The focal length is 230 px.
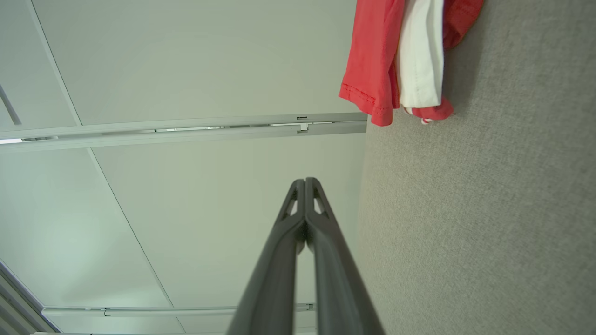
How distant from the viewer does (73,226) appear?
72.5cm

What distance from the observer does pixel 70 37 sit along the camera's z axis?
48.2 cm

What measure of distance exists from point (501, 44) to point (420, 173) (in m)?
0.114

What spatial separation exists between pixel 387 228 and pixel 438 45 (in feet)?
0.708

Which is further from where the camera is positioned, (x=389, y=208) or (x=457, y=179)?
(x=389, y=208)

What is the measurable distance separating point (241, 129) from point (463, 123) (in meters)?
0.489

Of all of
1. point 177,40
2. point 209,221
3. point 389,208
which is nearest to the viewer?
point 389,208

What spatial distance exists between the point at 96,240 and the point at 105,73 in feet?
1.920

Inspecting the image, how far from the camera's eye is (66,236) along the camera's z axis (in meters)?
0.740

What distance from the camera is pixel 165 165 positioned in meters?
0.581

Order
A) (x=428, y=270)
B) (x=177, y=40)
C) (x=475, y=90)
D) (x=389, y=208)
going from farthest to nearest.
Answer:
(x=177, y=40), (x=389, y=208), (x=428, y=270), (x=475, y=90)

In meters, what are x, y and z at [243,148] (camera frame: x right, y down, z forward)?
(-0.139, -0.044, 0.584)

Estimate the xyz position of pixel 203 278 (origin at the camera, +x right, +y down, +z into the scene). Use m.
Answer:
(-0.340, 0.410, 0.811)

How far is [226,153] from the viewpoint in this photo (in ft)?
1.869

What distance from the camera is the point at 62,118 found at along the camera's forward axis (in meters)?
0.571

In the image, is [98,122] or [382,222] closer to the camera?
[382,222]

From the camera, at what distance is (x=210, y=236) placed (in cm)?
66.4

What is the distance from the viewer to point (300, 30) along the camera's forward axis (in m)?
0.510

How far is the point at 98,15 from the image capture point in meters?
0.465

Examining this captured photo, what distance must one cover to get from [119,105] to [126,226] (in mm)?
428

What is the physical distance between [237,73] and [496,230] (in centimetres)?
51.8

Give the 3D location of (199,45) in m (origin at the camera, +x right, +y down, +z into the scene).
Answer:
(-0.219, -0.264, 0.498)

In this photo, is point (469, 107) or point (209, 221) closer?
point (469, 107)
